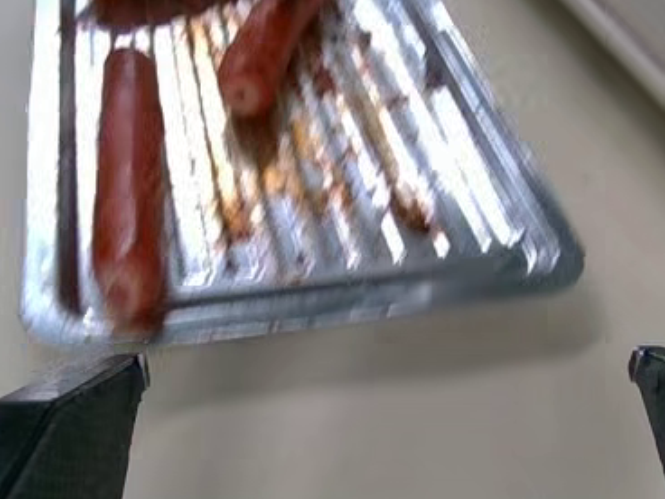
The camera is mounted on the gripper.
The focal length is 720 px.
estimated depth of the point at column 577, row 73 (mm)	297
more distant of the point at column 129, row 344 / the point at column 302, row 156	point at column 302, row 156
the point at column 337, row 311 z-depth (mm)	186
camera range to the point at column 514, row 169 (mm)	231
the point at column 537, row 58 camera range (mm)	304
